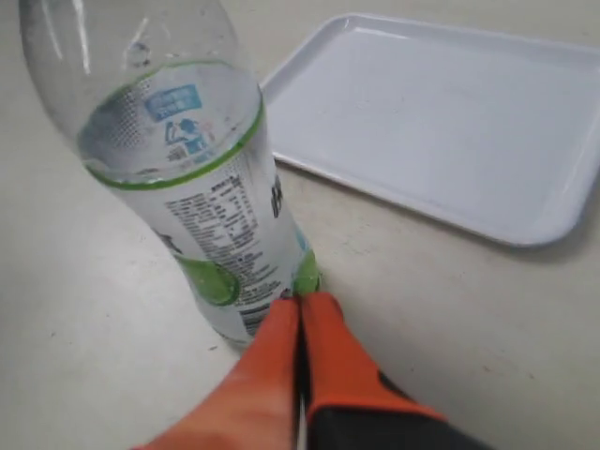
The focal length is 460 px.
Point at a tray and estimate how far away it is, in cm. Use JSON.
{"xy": [465, 127], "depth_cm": 32.2}
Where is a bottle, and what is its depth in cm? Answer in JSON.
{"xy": [146, 84], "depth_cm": 13.2}
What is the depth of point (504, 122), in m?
0.317
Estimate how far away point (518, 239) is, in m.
0.254
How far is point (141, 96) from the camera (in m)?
0.133
